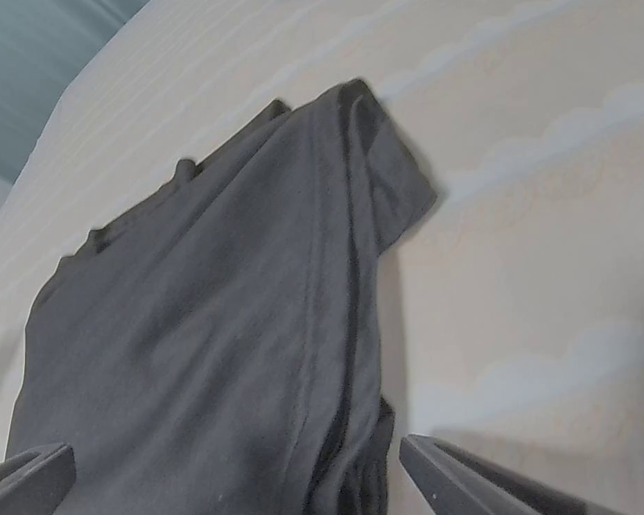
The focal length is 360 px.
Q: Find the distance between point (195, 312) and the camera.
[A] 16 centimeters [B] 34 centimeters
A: [A] 16 centimeters
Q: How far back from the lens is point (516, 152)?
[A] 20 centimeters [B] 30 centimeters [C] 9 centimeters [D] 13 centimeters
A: [D] 13 centimeters
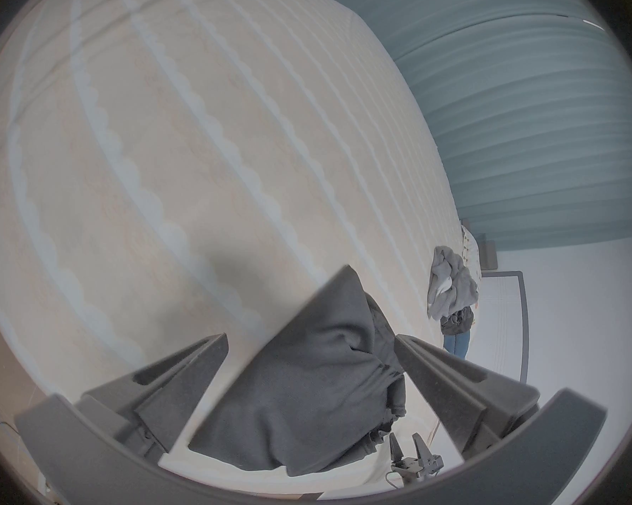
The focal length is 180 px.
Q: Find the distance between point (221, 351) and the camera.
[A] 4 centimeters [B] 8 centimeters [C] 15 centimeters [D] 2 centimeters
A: [B] 8 centimeters
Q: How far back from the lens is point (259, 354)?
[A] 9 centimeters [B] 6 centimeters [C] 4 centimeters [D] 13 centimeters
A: [D] 13 centimeters
